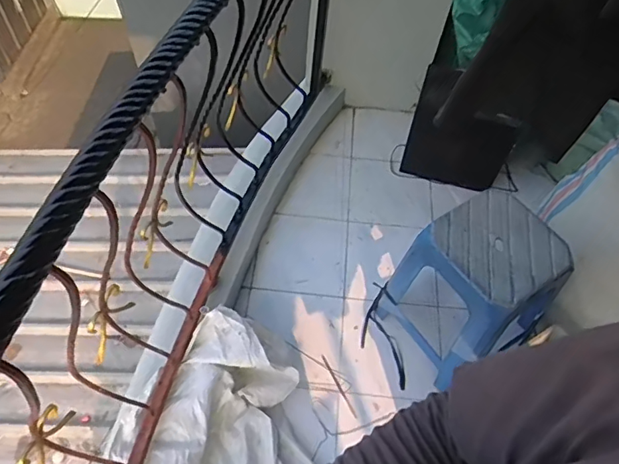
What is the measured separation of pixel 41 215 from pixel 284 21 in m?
1.205

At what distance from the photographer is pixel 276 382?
1.340 meters

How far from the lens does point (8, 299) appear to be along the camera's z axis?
0.553m

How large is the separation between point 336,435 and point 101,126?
3.431ft

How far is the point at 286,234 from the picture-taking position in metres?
1.730

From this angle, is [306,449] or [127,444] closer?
[127,444]

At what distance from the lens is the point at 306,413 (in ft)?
4.630

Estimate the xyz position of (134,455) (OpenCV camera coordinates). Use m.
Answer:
(-0.406, 0.517, 1.176)

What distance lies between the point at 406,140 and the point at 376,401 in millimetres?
959

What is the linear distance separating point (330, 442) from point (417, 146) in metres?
1.057

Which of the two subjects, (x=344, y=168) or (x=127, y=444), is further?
(x=344, y=168)

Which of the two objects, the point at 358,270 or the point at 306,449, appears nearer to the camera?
the point at 306,449

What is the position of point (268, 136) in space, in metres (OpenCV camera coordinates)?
(-0.136, -0.316, 1.683)

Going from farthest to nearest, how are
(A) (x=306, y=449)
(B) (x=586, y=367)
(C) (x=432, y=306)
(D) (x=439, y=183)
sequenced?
(D) (x=439, y=183) > (C) (x=432, y=306) > (A) (x=306, y=449) > (B) (x=586, y=367)

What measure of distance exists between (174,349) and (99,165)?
692mm

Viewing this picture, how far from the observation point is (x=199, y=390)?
50.46 inches

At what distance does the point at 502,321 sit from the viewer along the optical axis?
3.924 feet

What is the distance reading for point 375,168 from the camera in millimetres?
1895

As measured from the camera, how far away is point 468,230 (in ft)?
3.998

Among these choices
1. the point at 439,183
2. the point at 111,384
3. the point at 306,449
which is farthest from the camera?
the point at 111,384

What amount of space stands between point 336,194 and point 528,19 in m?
1.200

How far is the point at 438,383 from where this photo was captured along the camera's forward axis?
4.902ft

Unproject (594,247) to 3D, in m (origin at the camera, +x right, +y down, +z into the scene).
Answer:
(0.808, 0.044, 1.437)
